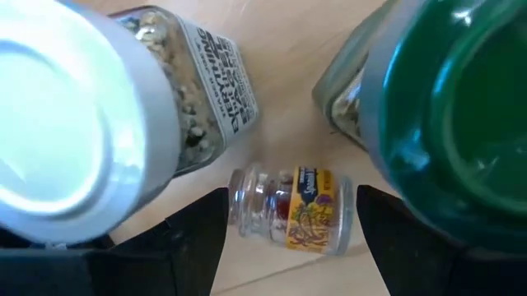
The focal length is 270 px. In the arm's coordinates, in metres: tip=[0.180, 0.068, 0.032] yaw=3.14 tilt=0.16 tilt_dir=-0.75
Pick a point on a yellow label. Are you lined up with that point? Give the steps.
Yellow label: pixel (293, 211)
Spot straight below the gripper: (289, 196)
Error right in the picture ≈ 0.002 m
Error up in the picture ≈ -0.006 m
Picture right, in the arm's axes = (cos(yaw), sin(yaw)) = (cos(3.14), sin(3.14)) = (-1.000, 0.002)
Picture up, in the arm's axes = (-sin(yaw), cos(yaw)) = (-0.002, -1.000)
Move = error right × picture right + error up × picture up = 0.002 × (-1.000, 0.002) + (-0.006) × (-0.002, -1.000) = (-0.002, 0.006) m
New position = tip + move = (0.180, 0.068) + (-0.002, 0.006) = (0.178, 0.074) m
Length of the move = √((-0.002)² + 0.006²) = 0.006 m
Lined up (within 0.02 m)? 0.006 < 0.02, so yes
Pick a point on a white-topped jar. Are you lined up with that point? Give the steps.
White-topped jar: pixel (82, 123)
Spot straight below the gripper: (289, 196)
Error right in the picture ≈ -0.030 m
Error up in the picture ≈ 0.038 m
Picture right, in the arm's axes = (cos(yaw), sin(yaw)) = (cos(3.14), sin(3.14)) = (-1.000, 0.002)
Picture up, in the arm's axes = (-sin(yaw), cos(yaw)) = (-0.002, -1.000)
Move = error right × picture right + error up × picture up = -0.030 × (-1.000, 0.002) + 0.038 × (-0.002, -1.000) = (0.030, -0.038) m
New position = tip + move = (0.180, 0.068) + (0.030, -0.038) = (0.210, 0.030) m
Length of the move = √(0.030² + (-0.038)²) = 0.048 m
Lined up (within 0.02 m)? 0.048 ≥ 0.02, so no
